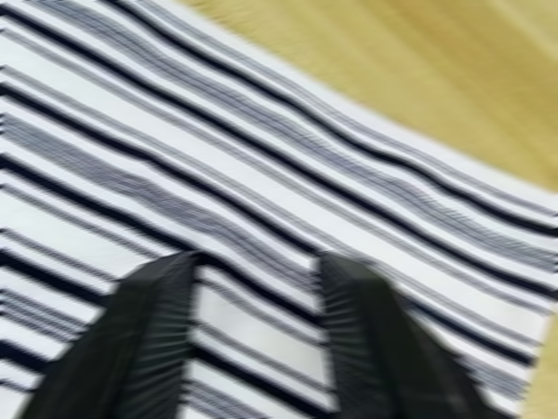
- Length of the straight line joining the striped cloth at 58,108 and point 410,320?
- about 4.4 inches
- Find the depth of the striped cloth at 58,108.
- about 4.3 inches
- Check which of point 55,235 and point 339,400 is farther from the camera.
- point 55,235
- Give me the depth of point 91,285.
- about 3.7 inches
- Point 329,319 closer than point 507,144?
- yes
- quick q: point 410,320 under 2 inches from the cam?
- no
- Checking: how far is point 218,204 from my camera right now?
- about 4.3 inches
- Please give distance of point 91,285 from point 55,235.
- about 0.7 inches
